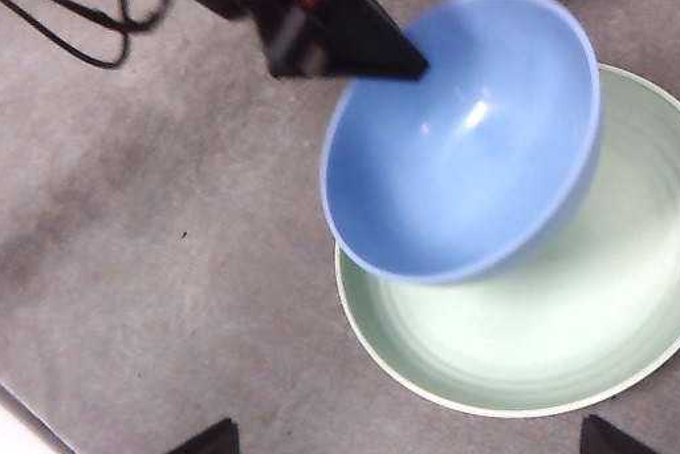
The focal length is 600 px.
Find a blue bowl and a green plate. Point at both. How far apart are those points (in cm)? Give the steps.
Blue bowl: at (456, 169), depth ≈ 30.8 cm
Green plate: at (556, 333), depth ≈ 29.9 cm
Offset in the image plane ≈ 9.8 cm
Depth offset = 30.8 − 29.9 = 0.9 cm
Total distance = √(offset in the image plane² + depth offset²) = √(9.8² + 0.9²) = 9.8 cm
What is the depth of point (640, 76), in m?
0.34
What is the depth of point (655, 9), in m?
0.35
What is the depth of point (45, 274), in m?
0.44
